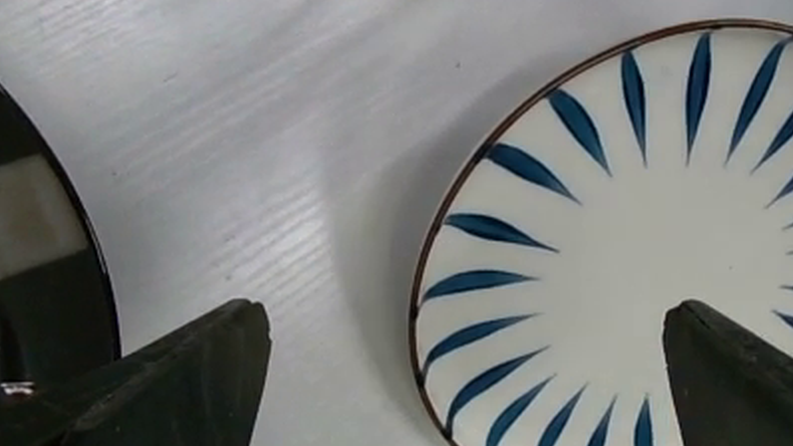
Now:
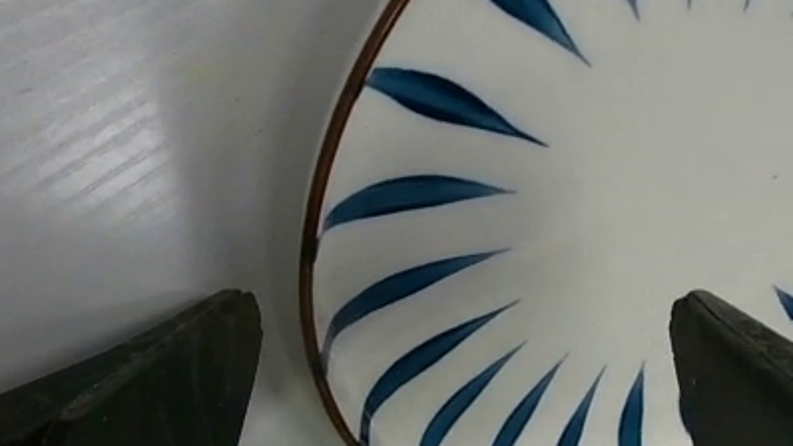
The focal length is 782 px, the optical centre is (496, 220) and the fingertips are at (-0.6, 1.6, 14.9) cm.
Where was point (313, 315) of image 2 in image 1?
[417, 350]
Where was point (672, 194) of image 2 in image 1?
[647, 280]
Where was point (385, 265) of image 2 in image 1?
[459, 322]
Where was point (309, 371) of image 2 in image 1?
[415, 383]
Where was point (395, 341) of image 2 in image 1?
[468, 368]
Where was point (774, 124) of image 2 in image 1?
[717, 233]
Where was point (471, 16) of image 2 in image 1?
[504, 183]
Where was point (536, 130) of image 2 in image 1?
[551, 242]
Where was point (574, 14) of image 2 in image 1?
[568, 177]
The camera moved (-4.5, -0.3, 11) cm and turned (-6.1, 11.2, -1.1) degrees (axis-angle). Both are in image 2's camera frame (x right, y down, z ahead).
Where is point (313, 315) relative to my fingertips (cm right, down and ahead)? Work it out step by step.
Match in image 1: (417, 350)
Lens distortion: small
With the camera's turn undone = (417, 350) rotated by (6.1, -11.2, 1.1) degrees = (257, 266)
Parallax in x = 257 - 313 = -56 px
Pixels from centre = 257 - 496 = -239 px
Depth = (focal length * move right - pixels from centre * move ahead) / parallax = (782 * (-4.5) - (-239) * 11) / (-56) = (-3519 - (-2629)) / (-56) = -890 / (-56) = 15.9 cm
Right of the camera = (x - centre x) * depth / focal length = (313 - 496) * 15.9 / 782 = -3.7 cm
Down from the camera = (y - centre y) * depth / focal length = (315 - 220) * 15.9 / 782 = 1.9 cm
Offset = (right, down, depth) - fingertips = (-3.7, 1.9, 15.9) - (-0.6, 1.6, 14.9) = (-3.1, 0.3, 1.0) cm
Between the fingers? maybe
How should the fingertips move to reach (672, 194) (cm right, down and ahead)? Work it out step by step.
Match in image 1: (647, 280)
Lens distortion: small
With the camera's turn undone = (647, 280) rotated by (6.1, -11.2, 1.1) degrees = (492, 197)
Parallax in x = 492 - 672 = -180 px
Pixels from centre = 492 - 496 = -4 px
Depth = (focal length * move right - pixels from centre * move ahead) / parallax = (782 * (-4.5) - (-4) * 11) / (-180) = (-3519 - (-44)) / (-180) = -3475 / (-180) = 19.3 cm
Right of the camera = (x - centre x) * depth / focal length = (672 - 496) * 19.3 / 782 = 4.3 cm
Down from the camera = (y - centre y) * depth / focal length = (194 - 220) * 19.3 / 782 = -0.6 cm
Offset = (right, down, depth) - fingertips = (4.3, -0.6, 19.3) - (-0.6, 1.6, 14.9) = (4.9, -2.2, 4.4) cm
Between the fingers? no
